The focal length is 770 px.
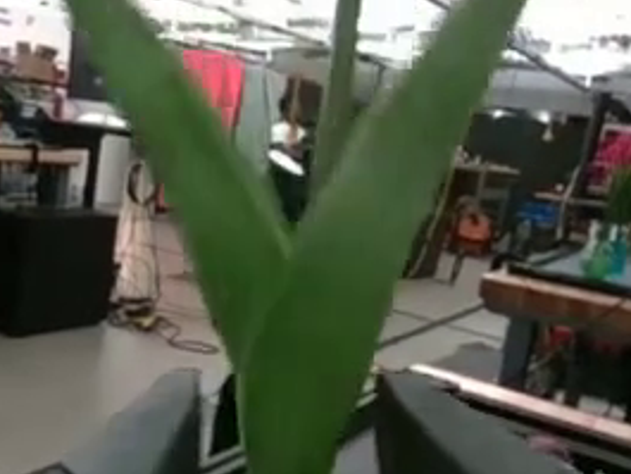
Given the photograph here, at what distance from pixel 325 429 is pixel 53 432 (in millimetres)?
2619

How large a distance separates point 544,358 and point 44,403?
178.2 centimetres

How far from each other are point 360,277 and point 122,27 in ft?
0.13

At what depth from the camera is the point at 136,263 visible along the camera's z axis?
13.823 ft

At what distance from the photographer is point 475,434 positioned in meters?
0.08

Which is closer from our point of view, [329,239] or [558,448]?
[329,239]

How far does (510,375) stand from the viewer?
1.75 meters

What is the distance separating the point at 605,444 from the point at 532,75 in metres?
4.85

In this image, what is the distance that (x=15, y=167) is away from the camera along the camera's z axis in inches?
148.46

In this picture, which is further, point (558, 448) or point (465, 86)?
point (558, 448)

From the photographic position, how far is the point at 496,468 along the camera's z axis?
0.08m

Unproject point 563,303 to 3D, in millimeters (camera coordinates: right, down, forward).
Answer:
(499, 139, 1636)

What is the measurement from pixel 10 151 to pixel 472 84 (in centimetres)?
361.3

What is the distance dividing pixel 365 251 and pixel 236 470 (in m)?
0.45

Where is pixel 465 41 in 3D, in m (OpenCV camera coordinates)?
(0.016, -0.022, 0.090)

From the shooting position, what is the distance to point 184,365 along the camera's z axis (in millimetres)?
3334

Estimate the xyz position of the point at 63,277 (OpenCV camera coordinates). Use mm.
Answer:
(-1188, 191, 3510)

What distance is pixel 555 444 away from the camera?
0.65m

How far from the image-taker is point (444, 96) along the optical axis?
0.292 feet

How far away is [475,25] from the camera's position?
0.297 feet
